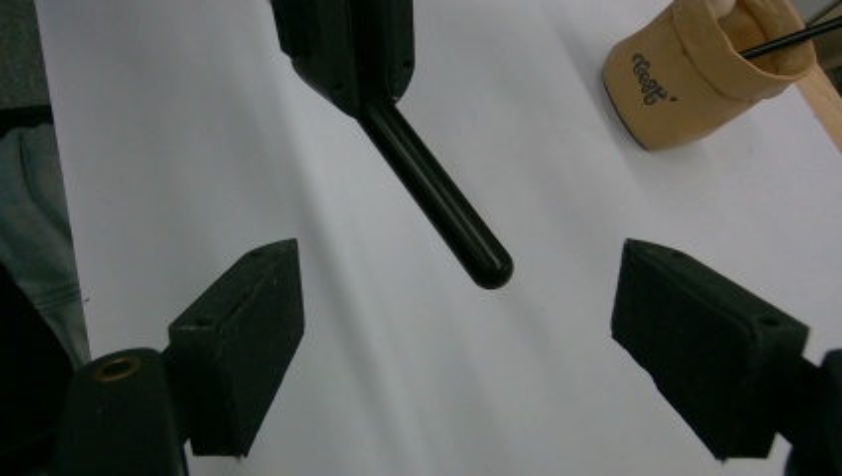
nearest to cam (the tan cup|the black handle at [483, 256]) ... the black handle
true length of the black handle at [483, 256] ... 7 cm
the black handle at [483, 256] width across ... 1 cm
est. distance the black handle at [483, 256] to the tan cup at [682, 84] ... 20 cm
